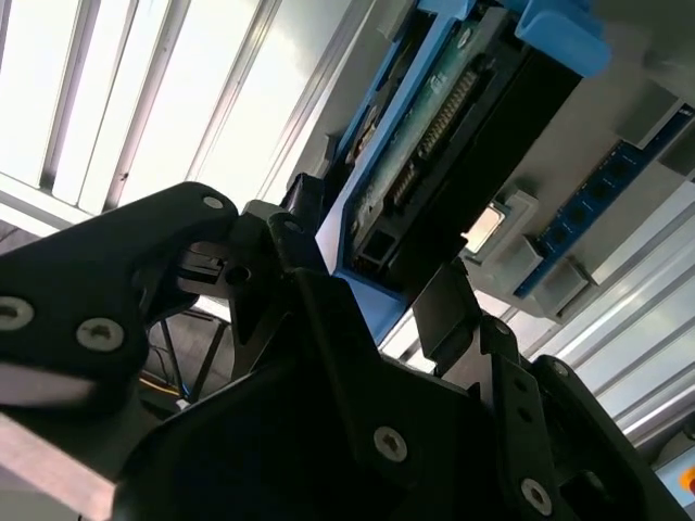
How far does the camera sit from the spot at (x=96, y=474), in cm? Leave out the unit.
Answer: 5.5
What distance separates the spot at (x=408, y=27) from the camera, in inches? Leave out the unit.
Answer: 7.2
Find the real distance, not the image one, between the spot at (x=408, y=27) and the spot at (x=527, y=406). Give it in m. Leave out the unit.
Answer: 0.161
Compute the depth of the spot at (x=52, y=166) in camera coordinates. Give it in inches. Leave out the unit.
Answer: 10.6
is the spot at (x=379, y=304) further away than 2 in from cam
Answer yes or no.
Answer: yes
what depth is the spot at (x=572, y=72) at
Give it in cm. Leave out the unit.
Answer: 8.7
